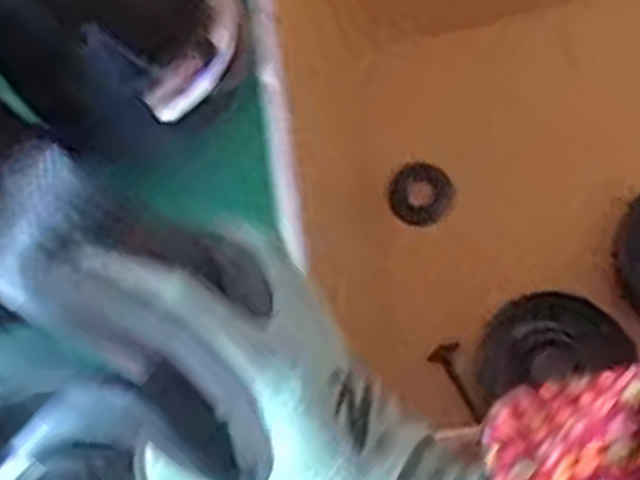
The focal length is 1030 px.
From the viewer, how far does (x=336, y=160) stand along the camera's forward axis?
93.9 cm

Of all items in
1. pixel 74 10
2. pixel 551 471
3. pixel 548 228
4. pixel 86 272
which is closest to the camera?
pixel 551 471

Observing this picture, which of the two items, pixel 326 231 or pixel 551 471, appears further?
pixel 326 231

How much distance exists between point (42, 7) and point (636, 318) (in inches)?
22.40

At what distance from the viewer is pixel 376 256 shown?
0.943m

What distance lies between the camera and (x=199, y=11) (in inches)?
20.70

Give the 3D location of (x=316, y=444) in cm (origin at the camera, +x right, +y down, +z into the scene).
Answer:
(-0.1, 6.2, 32.4)

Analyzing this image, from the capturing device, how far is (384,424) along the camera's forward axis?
0.337m

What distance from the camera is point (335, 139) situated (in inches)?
36.93

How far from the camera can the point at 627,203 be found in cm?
89.8

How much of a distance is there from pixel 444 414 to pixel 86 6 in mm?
545

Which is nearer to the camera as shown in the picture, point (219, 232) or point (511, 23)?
point (219, 232)

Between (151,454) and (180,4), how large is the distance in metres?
0.255

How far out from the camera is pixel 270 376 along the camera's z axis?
325mm

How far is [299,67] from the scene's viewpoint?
0.922 m

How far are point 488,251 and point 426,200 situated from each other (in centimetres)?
7.4

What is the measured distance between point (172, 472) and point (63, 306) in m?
0.063

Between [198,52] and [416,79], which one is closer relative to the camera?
[198,52]

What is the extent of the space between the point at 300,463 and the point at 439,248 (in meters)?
0.634

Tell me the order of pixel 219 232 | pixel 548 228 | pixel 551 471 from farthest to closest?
pixel 548 228 > pixel 219 232 > pixel 551 471

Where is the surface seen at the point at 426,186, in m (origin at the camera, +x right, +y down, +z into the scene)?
(0.098, -0.050, 0.949)

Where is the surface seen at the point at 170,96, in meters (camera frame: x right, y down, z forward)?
(-0.077, -0.074, 0.532)

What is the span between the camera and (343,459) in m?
0.323
